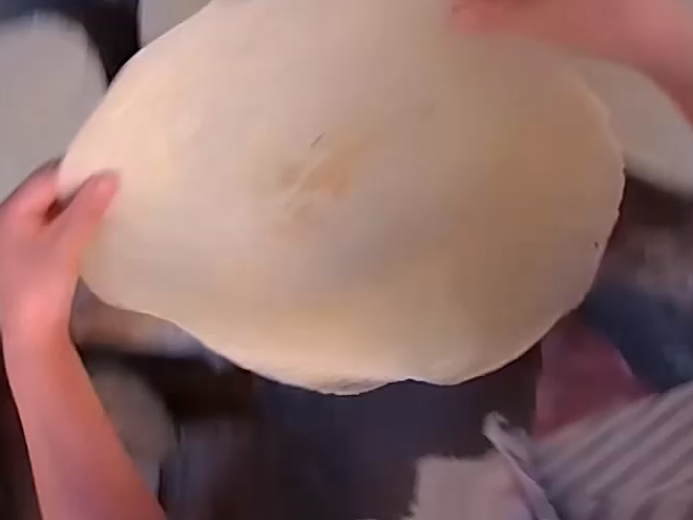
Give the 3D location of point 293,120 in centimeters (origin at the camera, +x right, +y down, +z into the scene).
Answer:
(-2.9, -7.7, 35.1)

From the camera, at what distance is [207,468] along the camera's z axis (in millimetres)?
1099

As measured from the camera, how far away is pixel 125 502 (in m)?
0.368

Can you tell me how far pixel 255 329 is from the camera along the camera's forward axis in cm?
50.6

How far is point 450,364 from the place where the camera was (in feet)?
1.745

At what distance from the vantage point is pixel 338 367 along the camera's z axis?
0.536 m

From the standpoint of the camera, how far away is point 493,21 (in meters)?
0.301

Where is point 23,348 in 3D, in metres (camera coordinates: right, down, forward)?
(-0.194, 0.060, 0.356)

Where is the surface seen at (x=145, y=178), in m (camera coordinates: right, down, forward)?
(-0.122, -0.048, 0.375)

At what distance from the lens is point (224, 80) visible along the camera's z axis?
0.323 metres

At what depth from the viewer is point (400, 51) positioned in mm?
321

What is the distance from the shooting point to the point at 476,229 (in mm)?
425
